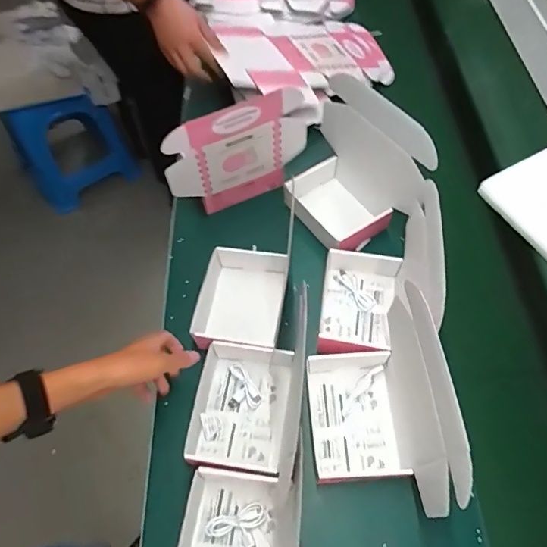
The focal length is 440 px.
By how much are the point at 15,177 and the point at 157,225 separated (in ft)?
1.719

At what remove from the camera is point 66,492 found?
1052 mm

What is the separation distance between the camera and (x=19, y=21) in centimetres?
132.7

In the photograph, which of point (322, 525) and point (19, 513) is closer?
point (322, 525)

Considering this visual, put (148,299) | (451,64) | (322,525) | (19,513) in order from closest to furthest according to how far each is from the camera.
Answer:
(322,525) < (19,513) < (451,64) < (148,299)

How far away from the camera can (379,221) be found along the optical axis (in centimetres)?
73.7

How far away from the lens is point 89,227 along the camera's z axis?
1750 mm

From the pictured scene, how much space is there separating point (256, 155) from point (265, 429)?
0.427m

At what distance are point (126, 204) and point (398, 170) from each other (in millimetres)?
1199

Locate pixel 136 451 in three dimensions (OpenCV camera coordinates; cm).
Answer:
(-33.4, 43.7, 111.9)

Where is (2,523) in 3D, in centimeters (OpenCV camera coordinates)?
(-57.3, 53.1, 98.9)

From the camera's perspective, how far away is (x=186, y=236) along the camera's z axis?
80.4 centimetres

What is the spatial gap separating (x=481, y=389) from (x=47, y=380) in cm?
64.0

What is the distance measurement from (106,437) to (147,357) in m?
0.699

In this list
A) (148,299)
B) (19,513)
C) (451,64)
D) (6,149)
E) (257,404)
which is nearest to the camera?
(257,404)

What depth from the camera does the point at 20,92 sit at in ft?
4.158

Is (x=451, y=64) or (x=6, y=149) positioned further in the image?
(x=6, y=149)

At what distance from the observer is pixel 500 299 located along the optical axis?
733 millimetres

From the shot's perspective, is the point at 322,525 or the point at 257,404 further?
the point at 257,404

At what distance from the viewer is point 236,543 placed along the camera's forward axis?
56.3cm

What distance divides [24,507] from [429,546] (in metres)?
0.891

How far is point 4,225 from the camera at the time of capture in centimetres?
168.8

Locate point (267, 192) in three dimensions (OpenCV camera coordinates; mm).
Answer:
(-9, -154, 823)
